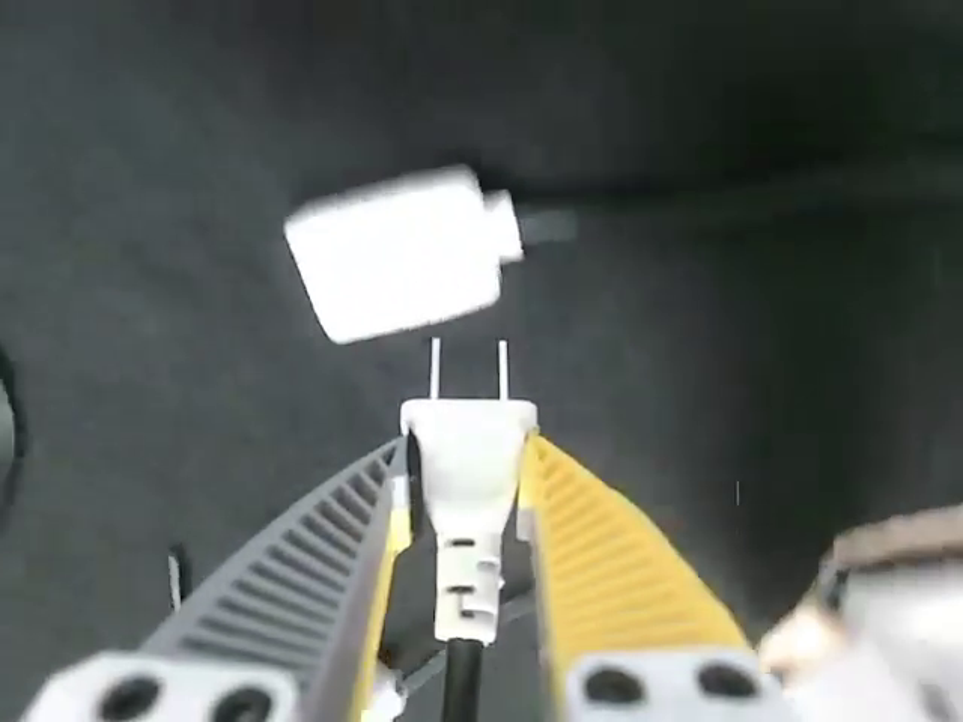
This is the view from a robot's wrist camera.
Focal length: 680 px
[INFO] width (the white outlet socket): 4.1cm
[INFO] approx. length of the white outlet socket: 6.0cm
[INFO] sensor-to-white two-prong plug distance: 12.7cm
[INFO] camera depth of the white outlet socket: 18.0cm
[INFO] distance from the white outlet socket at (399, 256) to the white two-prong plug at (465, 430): 6.8cm
